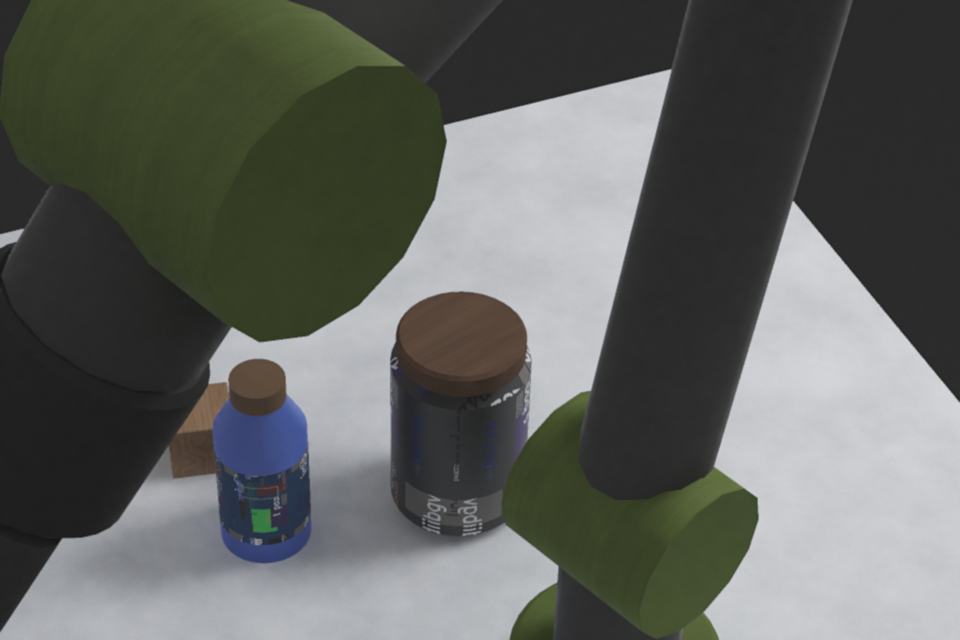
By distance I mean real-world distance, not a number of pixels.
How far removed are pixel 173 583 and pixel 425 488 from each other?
0.478ft

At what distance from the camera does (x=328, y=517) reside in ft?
4.12

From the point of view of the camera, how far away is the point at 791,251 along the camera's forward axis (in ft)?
4.70

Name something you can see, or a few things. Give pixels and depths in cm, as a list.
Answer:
- bottle (262, 465): 117.7 cm

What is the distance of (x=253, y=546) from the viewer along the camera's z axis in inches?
48.07

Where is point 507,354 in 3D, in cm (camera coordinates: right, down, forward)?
(1.4, 1.8, 117.6)

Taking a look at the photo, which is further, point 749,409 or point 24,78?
point 749,409

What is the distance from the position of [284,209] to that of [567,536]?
497mm

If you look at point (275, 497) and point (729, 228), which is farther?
point (275, 497)

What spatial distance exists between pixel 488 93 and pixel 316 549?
5.941 ft

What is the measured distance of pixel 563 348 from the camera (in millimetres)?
1361

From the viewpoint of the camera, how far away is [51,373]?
61.7 cm

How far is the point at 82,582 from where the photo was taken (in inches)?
47.90

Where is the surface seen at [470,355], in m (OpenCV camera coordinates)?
(-0.005, 0.019, 1.175)

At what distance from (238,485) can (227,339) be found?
0.614ft

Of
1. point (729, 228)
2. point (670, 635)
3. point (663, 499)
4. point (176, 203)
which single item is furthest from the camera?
point (670, 635)

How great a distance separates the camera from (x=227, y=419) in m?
1.18

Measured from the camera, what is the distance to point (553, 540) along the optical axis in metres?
1.06
